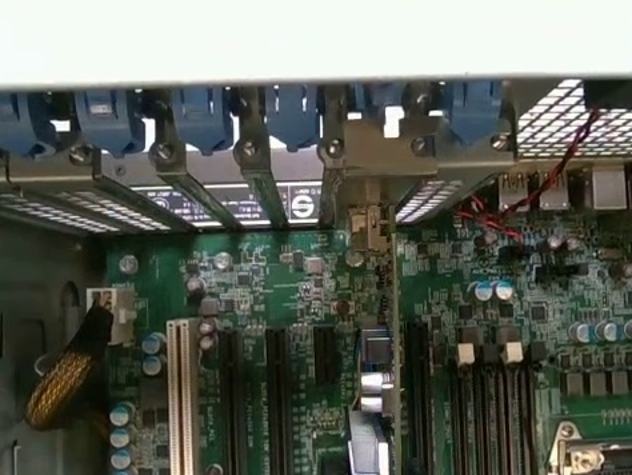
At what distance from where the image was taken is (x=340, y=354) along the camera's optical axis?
0.23 metres

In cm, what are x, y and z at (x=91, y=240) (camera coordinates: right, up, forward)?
(-9.9, -0.2, 23.3)

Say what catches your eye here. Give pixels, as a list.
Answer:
- gpu [368, 459]

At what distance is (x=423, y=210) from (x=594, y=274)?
0.333 ft

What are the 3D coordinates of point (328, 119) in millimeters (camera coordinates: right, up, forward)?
(3, 28, 126)

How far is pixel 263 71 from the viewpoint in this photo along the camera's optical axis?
0.09 meters

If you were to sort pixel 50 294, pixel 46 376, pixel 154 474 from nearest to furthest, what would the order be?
1. pixel 46 376
2. pixel 50 294
3. pixel 154 474

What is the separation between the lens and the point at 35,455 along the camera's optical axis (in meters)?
0.18

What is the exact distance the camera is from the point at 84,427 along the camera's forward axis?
0.21 metres

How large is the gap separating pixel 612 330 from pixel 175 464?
0.20 meters

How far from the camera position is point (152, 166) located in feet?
0.43

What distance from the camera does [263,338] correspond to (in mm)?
232

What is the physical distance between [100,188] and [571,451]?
0.22 metres

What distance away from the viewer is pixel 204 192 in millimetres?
155

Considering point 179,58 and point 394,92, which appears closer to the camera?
point 179,58

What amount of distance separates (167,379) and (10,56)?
0.549 feet

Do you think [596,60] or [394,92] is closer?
[596,60]

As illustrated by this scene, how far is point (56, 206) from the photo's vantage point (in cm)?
15.8
